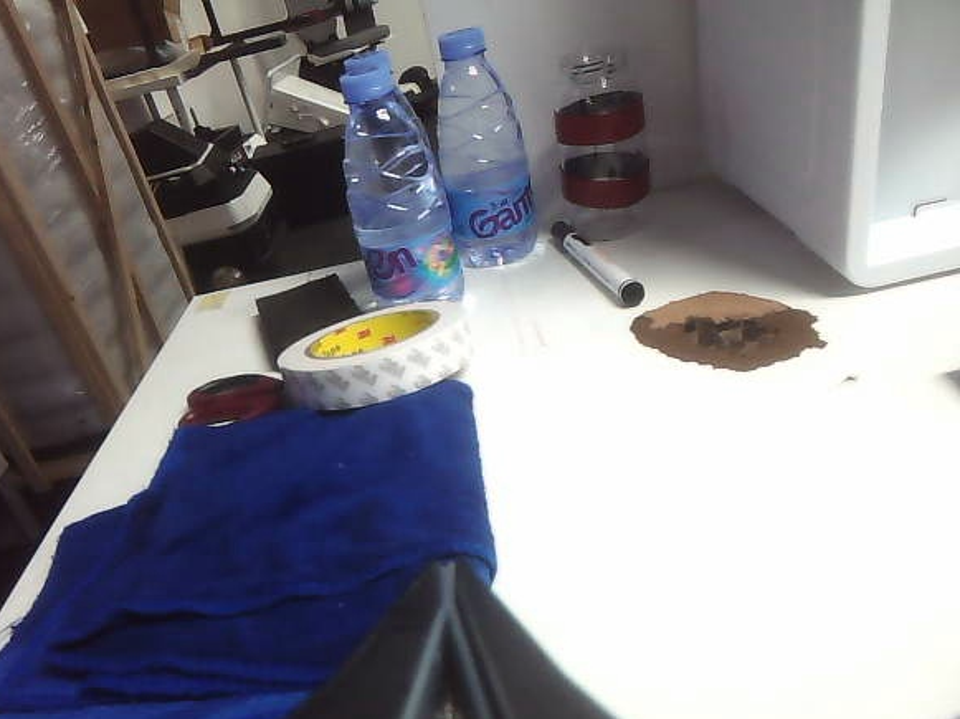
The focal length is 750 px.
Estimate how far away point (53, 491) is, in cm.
201.8
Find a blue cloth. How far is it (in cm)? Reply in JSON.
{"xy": [194, 610], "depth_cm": 31.2}
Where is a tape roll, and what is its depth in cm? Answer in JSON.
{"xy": [377, 356], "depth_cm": 41.3}
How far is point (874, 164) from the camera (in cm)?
38.6
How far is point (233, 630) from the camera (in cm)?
30.0
